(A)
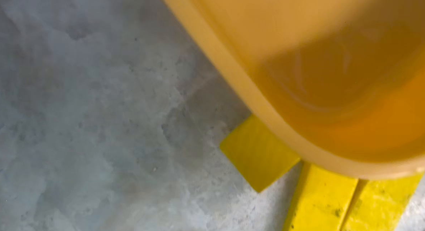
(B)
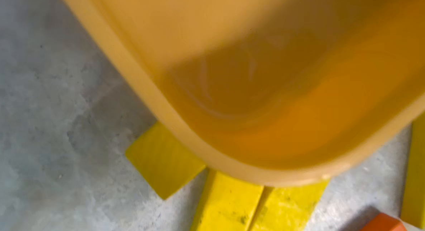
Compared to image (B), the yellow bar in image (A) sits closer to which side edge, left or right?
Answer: Right.
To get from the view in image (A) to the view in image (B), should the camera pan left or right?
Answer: Right.
